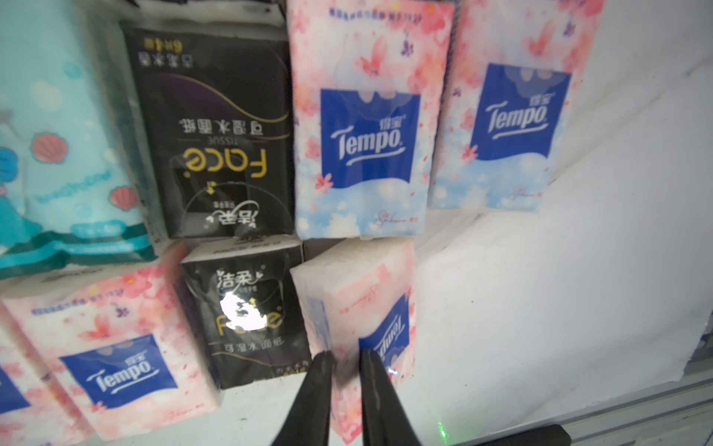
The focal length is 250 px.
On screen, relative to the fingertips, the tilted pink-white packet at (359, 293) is higher.
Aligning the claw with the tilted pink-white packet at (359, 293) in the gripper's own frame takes 0.004 metres to the right and 0.027 metres up.
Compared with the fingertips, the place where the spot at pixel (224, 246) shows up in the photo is higher.
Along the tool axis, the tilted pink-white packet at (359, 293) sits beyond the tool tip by 0.007 metres.
